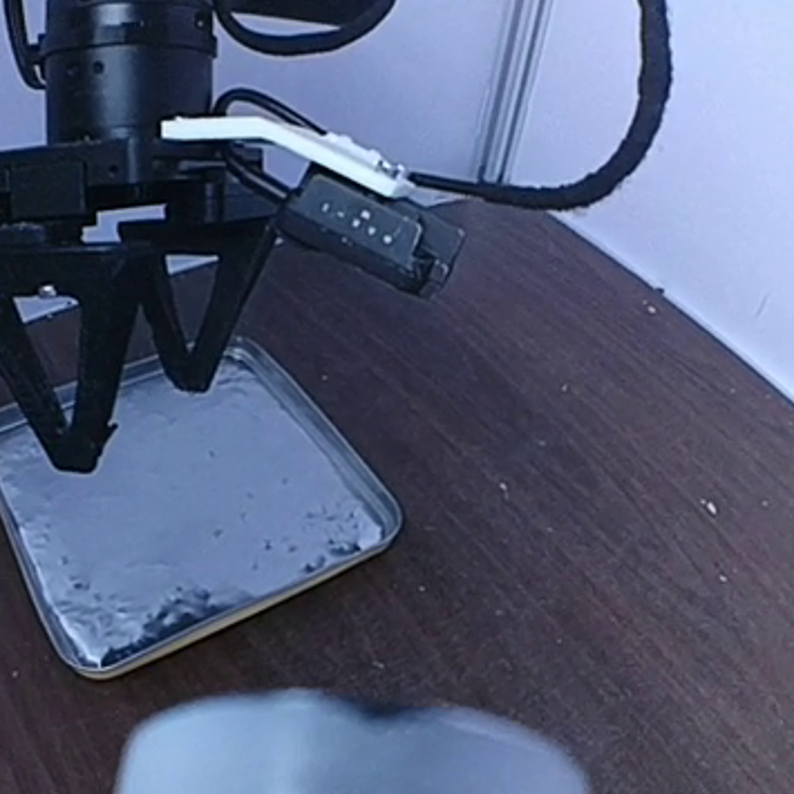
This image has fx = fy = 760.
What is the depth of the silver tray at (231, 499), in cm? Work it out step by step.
Physical size: about 18.9 cm
Edges: (17, 561), (330, 421)
Size in pixels = sqrt((330 - 17)^2 + (561 - 421)^2) = 343 px
Depth = focal length * physical size / size in pixels = 760 * 18.9 / 343 = 41.9 cm
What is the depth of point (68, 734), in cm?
31.0
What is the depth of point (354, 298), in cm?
53.1
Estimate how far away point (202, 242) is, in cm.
28.5
